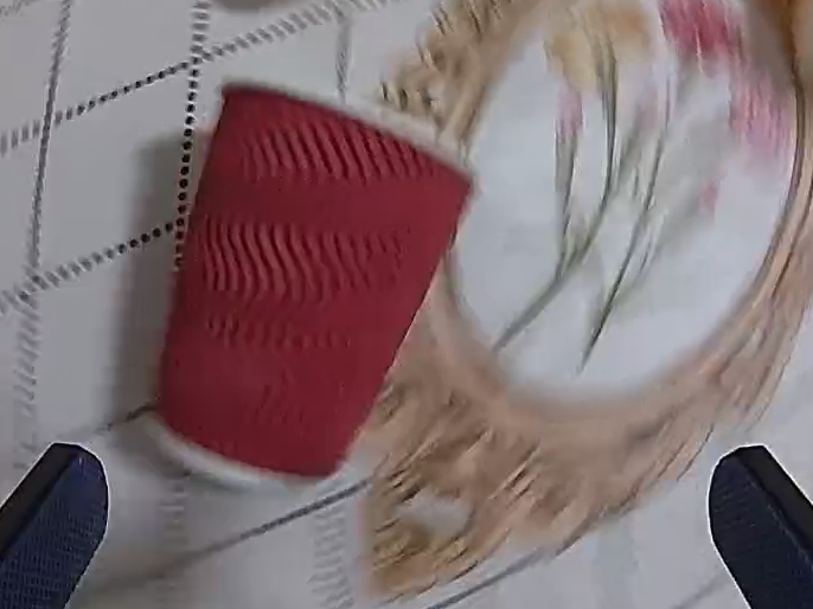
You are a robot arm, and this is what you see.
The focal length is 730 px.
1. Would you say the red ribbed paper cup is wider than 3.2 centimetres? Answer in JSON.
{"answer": true}
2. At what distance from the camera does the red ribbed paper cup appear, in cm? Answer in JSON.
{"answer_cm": 19.6}
